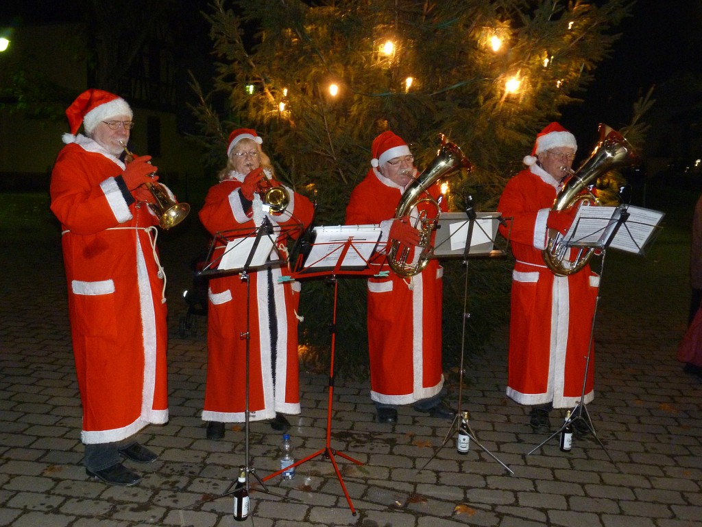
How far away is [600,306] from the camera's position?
31.3ft

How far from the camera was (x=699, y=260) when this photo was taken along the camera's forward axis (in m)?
6.36

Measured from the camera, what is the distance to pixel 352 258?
13.1ft

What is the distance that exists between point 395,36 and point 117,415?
3671 millimetres

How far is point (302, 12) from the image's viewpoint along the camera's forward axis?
18.4 feet

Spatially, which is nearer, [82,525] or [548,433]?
[82,525]

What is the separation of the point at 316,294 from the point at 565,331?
2.19m

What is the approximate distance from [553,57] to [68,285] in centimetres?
401

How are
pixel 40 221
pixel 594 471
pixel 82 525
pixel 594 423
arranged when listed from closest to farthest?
pixel 82 525 < pixel 594 471 < pixel 594 423 < pixel 40 221

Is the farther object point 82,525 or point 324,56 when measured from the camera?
point 324,56

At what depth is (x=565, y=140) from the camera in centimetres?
481

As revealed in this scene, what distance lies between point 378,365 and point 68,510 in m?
2.38

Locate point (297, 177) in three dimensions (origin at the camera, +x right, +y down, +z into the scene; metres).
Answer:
(-0.50, -0.80, 6.15)

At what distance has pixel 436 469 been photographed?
4379 millimetres

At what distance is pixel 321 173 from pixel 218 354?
188cm

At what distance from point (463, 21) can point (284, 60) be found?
1.55 meters

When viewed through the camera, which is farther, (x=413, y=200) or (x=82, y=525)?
(x=413, y=200)

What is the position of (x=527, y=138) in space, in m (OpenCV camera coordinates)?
(1.48, -1.05, 5.54)

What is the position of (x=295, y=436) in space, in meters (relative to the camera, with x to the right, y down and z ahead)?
(-0.42, 1.29, 4.93)

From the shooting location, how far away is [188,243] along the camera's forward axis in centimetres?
1532

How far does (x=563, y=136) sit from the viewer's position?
4816mm

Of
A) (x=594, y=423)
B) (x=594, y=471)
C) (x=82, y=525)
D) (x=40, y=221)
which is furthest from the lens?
(x=40, y=221)

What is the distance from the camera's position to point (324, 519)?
373cm
